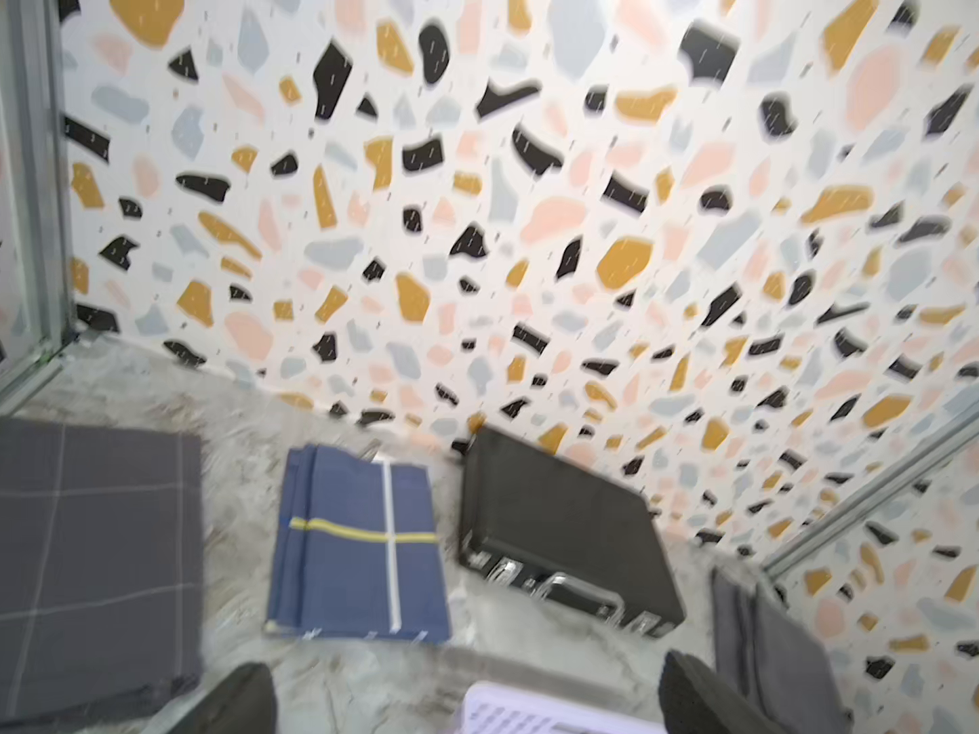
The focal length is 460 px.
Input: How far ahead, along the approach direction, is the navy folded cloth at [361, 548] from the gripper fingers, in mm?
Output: Something like 297 mm.
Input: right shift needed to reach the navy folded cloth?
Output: no
